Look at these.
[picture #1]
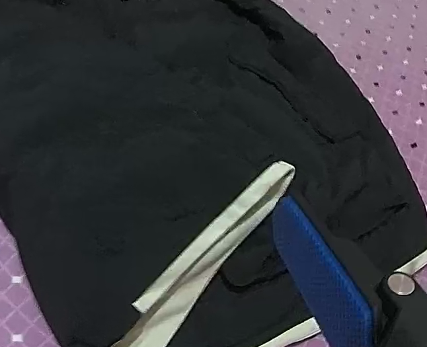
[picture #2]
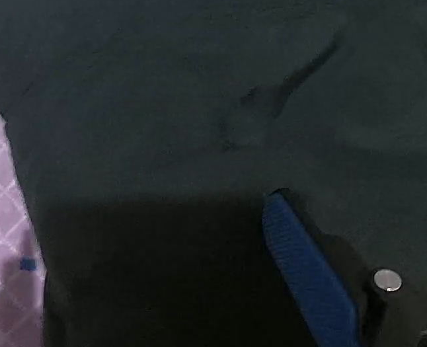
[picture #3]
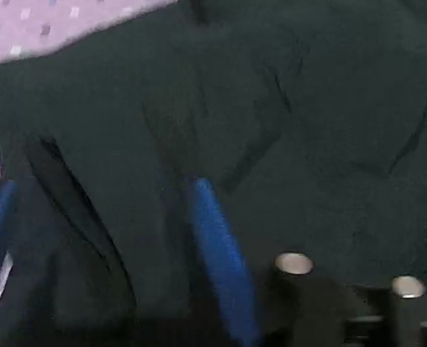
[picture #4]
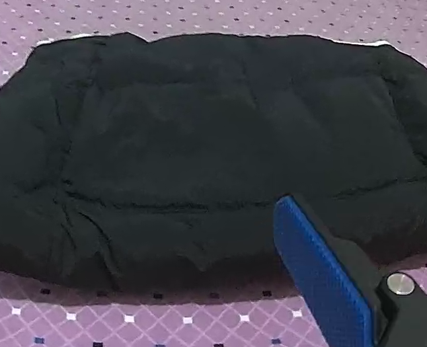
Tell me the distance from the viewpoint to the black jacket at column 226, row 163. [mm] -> The camera is separated from the black jacket at column 226, row 163 by 369 mm.
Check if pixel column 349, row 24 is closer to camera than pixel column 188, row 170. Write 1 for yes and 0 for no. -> 0
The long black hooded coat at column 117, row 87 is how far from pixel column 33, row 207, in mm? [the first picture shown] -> The segment joining pixel column 33, row 207 and the long black hooded coat at column 117, row 87 has a length of 126 mm.
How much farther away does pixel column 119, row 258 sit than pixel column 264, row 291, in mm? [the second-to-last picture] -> How much farther pixel column 119, row 258 is than pixel column 264, row 291 from the camera: 112 mm.
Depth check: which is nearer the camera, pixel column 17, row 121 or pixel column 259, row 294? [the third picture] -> For pixel column 17, row 121 versus pixel column 259, row 294, closer to the camera is pixel column 259, row 294.
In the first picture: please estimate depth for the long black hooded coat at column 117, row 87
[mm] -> The long black hooded coat at column 117, row 87 lies at roughly 320 mm from the camera.
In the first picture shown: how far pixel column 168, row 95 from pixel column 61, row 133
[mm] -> The Euclidean distance from pixel column 168, row 95 to pixel column 61, row 133 measures 92 mm.
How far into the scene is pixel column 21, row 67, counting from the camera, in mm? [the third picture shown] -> The camera's distance to pixel column 21, row 67 comes out to 245 mm.
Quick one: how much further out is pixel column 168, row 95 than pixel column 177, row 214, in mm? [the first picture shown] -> Along the optical axis, pixel column 168, row 95 lies beyond pixel column 177, row 214 by 65 mm.
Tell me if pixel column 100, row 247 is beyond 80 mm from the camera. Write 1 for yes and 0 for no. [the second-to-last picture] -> 1
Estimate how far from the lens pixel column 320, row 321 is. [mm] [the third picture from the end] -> In camera coordinates, pixel column 320, row 321 has a depth of 88 mm.
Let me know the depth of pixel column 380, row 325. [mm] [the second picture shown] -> Pixel column 380, row 325 is at a depth of 73 mm.
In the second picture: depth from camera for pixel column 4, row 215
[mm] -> Seen from the camera, pixel column 4, row 215 lies at a depth of 180 mm.
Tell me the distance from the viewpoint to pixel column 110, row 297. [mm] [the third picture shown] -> The depth of pixel column 110, row 297 is 189 mm.
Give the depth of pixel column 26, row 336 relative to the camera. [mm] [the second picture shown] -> Pixel column 26, row 336 appears at a camera distance of 162 mm.
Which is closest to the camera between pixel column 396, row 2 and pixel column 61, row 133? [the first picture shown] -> Between pixel column 396, row 2 and pixel column 61, row 133, the one closer to the camera is pixel column 61, row 133.
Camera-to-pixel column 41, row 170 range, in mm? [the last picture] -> The camera's distance to pixel column 41, row 170 comes out to 334 mm.
